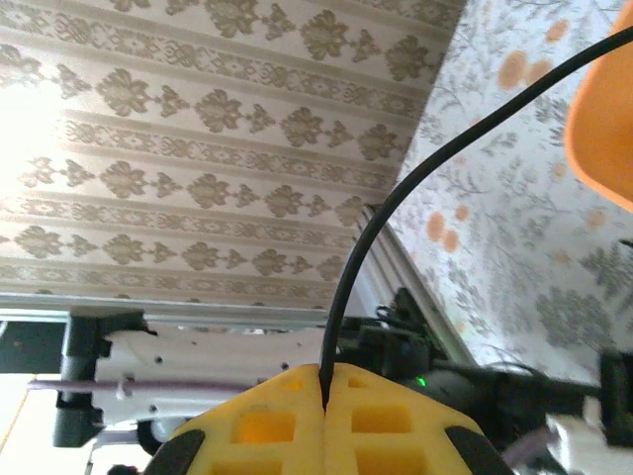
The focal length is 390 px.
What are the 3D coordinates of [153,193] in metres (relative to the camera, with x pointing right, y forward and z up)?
(-0.279, 0.647, 0.073)

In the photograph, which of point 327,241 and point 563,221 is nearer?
point 563,221

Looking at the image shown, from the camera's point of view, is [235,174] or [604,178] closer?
[604,178]

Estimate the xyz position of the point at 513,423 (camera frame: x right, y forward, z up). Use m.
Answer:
(0.118, 0.233, -0.113)

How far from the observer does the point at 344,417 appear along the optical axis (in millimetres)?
67

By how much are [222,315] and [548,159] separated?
0.63 meters

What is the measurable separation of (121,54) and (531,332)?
60.4cm

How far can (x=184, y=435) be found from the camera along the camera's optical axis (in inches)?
2.43

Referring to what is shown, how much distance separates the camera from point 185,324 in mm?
749

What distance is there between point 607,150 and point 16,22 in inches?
25.91

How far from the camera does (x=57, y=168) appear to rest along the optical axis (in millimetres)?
595

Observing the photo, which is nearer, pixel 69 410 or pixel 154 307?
pixel 69 410

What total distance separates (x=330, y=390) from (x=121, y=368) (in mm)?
261

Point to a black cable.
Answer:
[390,199]

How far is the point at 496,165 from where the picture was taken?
1.373 ft

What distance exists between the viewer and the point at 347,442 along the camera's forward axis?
2.32 inches

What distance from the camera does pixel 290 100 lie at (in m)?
0.61

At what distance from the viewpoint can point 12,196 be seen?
60.5 cm
